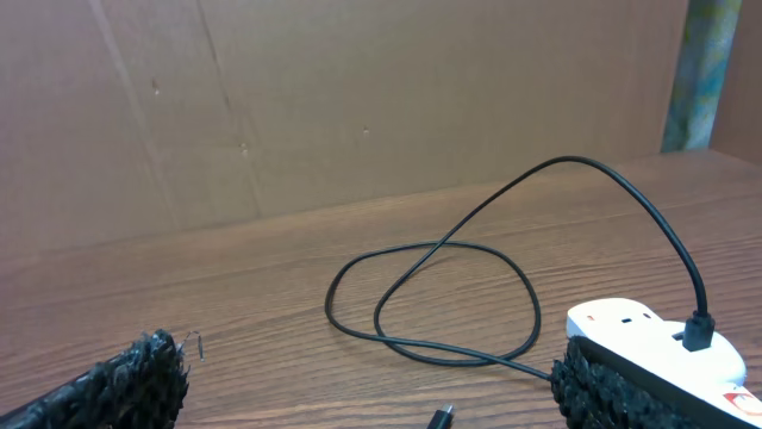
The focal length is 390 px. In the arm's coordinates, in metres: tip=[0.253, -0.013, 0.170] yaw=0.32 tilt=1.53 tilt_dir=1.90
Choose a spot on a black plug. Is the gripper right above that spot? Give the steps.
Black plug: pixel (699, 325)
Spot straight below the gripper: below the picture
Gap right in the picture ≈ 0.118 m
Gap up in the picture ≈ 0.044 m
Picture right, in the arm's axes = (cos(yaw), sin(yaw)) = (cos(0.32), sin(0.32)) = (0.949, 0.315)
Picture up, in the arm's axes = (-sin(yaw), cos(yaw)) = (-0.315, 0.949)
Move = gap right × picture right + gap up × picture up = 0.118 × (0.949, 0.315) + 0.044 × (-0.315, 0.949) = (0.098, 0.079) m
New position = tip + move = (0.253, -0.013) + (0.098, 0.079) = (0.351, 0.066) m
Distance to move = √(0.098² + 0.079²) = 0.126 m
Lined up (within 0.02 m)? 0.126 ≥ 0.02, so no
